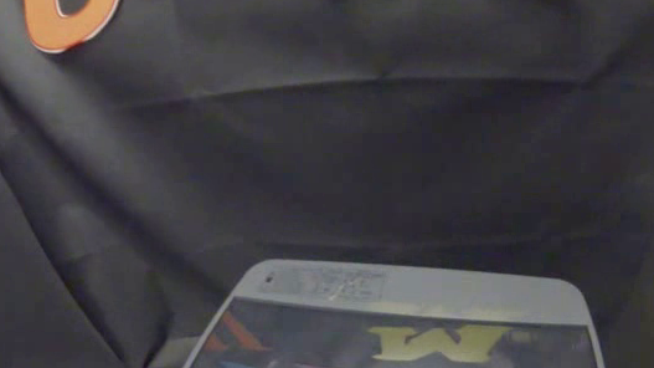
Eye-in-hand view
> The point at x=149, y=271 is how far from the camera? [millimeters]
629 mm
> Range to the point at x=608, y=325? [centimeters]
48.1 cm
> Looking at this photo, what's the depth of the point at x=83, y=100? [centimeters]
47.9 cm
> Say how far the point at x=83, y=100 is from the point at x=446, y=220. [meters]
0.531 m
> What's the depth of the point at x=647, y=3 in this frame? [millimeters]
290 mm
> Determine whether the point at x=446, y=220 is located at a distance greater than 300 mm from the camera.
yes
